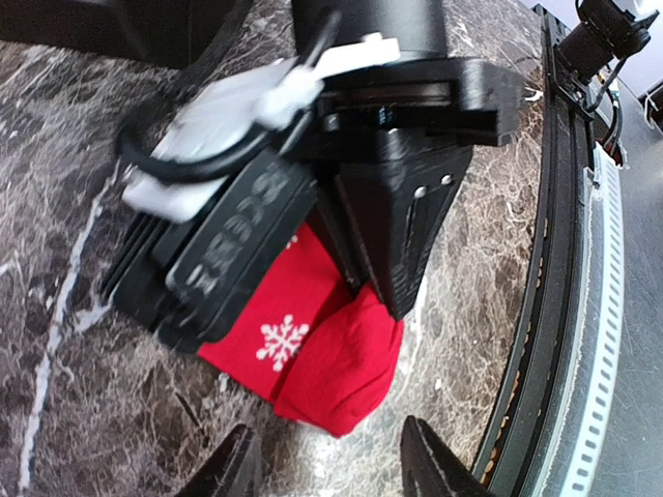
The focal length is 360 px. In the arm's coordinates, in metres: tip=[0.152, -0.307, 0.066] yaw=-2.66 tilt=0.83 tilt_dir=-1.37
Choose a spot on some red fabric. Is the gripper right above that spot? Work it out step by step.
Red fabric: pixel (329, 375)
Going straight down, the gripper lands at: (297, 420)
Error right in the image ≈ 0.012 m
Error up in the image ≈ 0.019 m
Image right, in the arm's axes = (cos(yaw), sin(yaw)) = (cos(-2.66), sin(-2.66)) = (-0.886, -0.463)
Image up, in the arm's axes = (-sin(yaw), cos(yaw)) = (0.463, -0.886)
Move = error right × image right + error up × image up = 0.012 × (-0.886, -0.463) + 0.019 × (0.463, -0.886) = (-0.002, -0.022) m
Target = tip + move = (0.152, -0.307) + (-0.002, -0.022) = (0.150, -0.329) m
Length of the move = √((-0.002)² + (-0.022)²) = 0.022 m
Lined up (within 0.02 m)? 0.022 ≥ 0.02, so no
